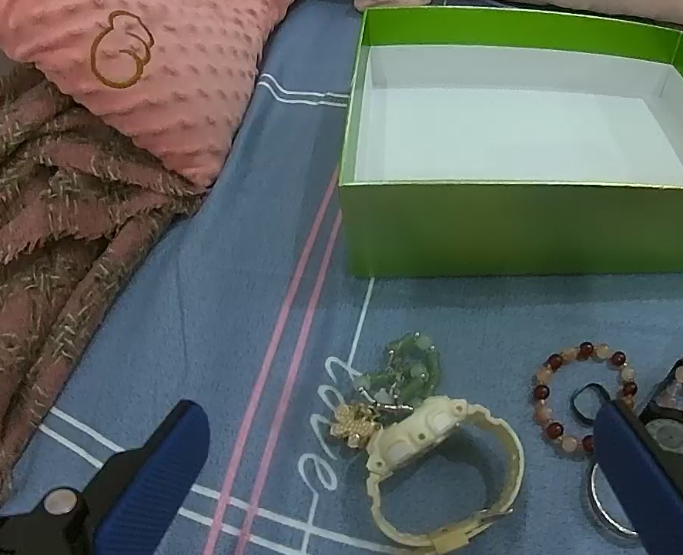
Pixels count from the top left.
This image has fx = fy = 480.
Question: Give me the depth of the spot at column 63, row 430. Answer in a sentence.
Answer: The camera is separated from the spot at column 63, row 430 by 0.230 metres.

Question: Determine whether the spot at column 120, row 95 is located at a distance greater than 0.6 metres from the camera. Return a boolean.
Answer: false

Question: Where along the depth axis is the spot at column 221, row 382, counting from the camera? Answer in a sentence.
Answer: Measured from the camera, the spot at column 221, row 382 is 0.238 metres away.

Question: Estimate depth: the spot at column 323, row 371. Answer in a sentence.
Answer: The spot at column 323, row 371 is at a depth of 0.235 metres.

